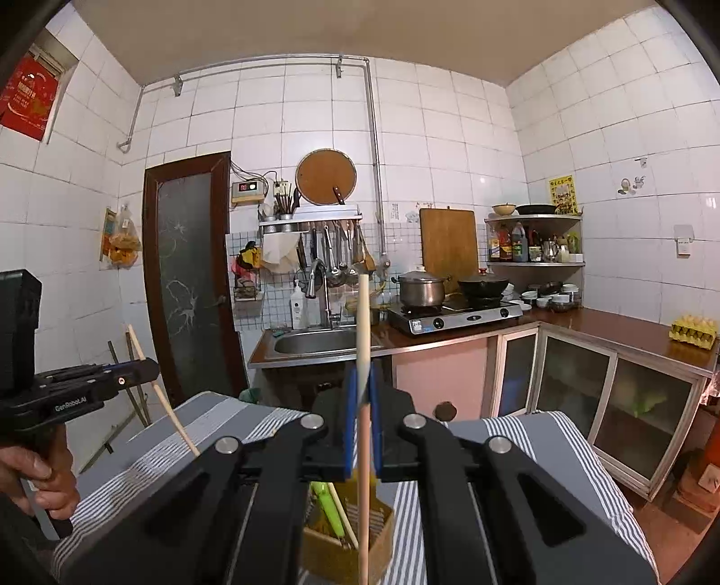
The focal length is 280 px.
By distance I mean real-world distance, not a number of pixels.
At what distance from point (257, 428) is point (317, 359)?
520mm

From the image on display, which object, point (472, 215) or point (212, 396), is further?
point (472, 215)

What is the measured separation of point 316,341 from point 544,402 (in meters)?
1.378

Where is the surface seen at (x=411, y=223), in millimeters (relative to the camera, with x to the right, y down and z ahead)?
(324, -463, 1723)

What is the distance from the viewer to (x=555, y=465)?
345mm

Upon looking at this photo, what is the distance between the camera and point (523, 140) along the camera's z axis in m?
1.795

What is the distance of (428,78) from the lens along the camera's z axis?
163.2 centimetres

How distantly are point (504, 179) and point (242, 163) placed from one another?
6.245ft

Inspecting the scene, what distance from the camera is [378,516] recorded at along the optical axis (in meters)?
0.247

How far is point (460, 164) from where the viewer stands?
1754 mm

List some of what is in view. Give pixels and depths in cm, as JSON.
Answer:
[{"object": "green utensil", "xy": [329, 504], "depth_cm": 24.3}]

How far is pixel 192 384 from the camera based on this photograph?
5.190 feet

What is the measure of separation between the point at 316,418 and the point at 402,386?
1.229 m

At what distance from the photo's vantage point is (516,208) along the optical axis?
1664 mm

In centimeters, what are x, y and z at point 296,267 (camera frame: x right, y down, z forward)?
(-36.0, -15.8, 152.9)

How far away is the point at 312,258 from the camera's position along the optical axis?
1573 millimetres

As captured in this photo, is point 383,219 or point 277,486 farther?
point 383,219

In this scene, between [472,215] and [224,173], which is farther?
[472,215]
